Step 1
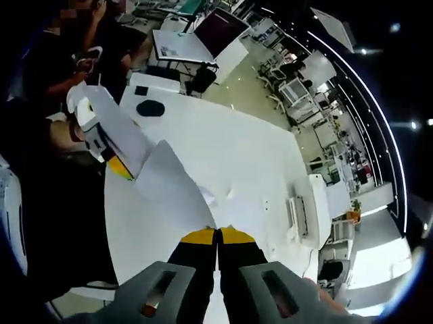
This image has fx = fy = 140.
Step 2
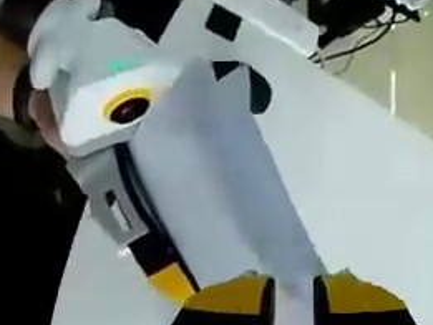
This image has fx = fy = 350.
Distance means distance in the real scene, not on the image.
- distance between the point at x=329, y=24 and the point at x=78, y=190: 5 ft
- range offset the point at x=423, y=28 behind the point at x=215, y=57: 6 ft
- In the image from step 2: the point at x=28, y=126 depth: 1 ft
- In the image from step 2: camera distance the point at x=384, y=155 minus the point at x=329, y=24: -3 ft
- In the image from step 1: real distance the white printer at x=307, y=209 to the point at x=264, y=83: 12 ft
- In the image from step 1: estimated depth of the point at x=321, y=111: 8 ft
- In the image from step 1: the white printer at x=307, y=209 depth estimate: 2 ft
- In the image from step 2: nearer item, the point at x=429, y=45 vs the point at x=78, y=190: The point at x=78, y=190
